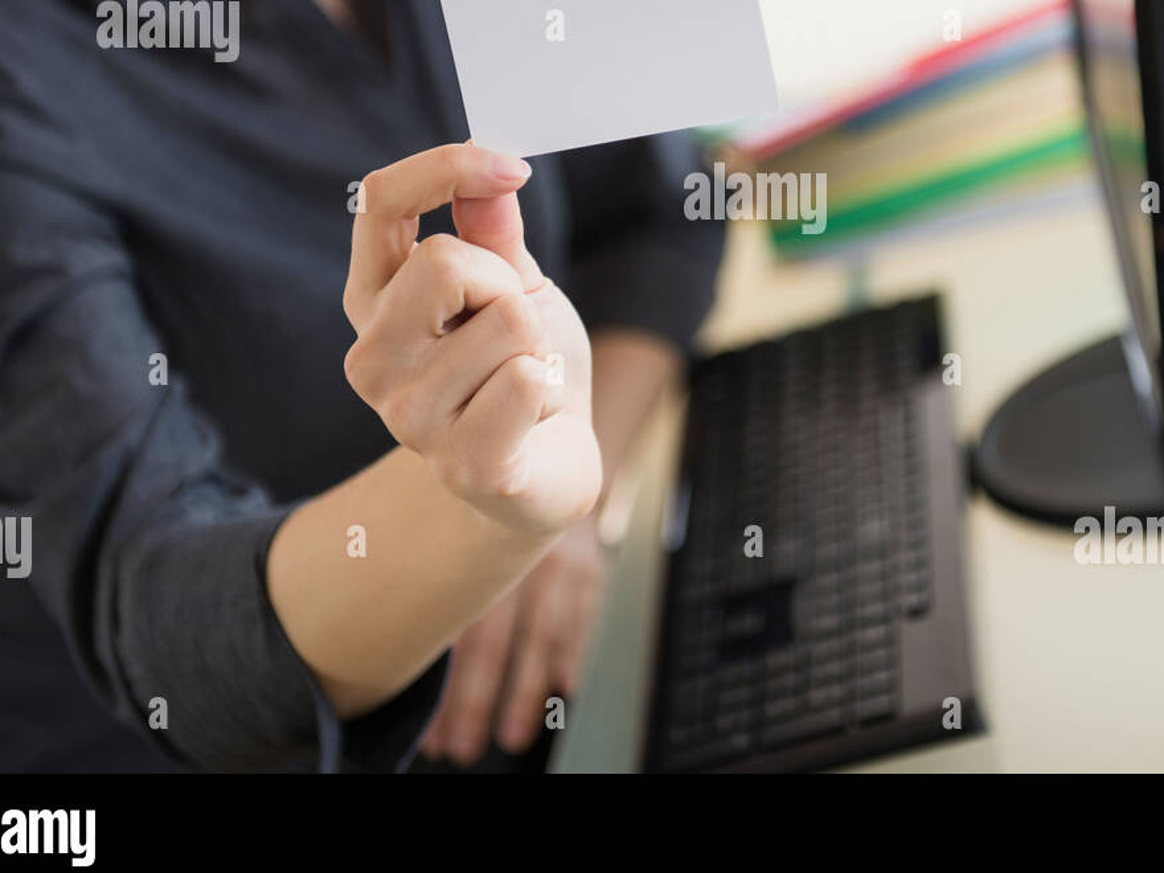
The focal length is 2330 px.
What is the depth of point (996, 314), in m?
1.128
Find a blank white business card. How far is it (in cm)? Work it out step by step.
Pixel: (611, 53)
Opposite edges: (457, 73), (762, 32)
Apparent size = √((762 - 457)² + (73 - 32)²) = 308 px
Actual size ≈ 9.5 cm
Depth = focal length · actual size / apparent size = 2330 · 9.5 / 308 = 71.9 cm
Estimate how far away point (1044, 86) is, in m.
1.240
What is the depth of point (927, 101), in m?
1.214
